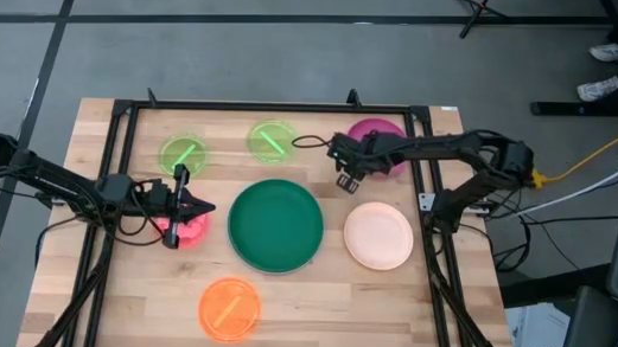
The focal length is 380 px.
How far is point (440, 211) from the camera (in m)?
0.912
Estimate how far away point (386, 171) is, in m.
0.891
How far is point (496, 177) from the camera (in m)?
0.691
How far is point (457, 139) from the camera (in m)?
0.727
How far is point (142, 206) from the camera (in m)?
0.811
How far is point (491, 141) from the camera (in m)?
0.721
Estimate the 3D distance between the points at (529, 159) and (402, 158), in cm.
22.6
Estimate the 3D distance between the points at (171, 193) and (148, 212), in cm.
6.2
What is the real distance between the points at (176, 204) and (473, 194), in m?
0.642
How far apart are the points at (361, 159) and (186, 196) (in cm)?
40.0
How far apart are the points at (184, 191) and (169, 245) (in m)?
0.119
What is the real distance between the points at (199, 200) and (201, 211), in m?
0.023
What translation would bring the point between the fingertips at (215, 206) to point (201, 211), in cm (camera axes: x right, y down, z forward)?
-3.0, 0.9, -0.7
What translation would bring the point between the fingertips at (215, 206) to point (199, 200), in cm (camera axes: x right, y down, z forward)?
-3.3, -1.3, -0.1
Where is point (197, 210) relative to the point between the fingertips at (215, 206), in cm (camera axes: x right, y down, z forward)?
-3.7, 0.7, -1.0
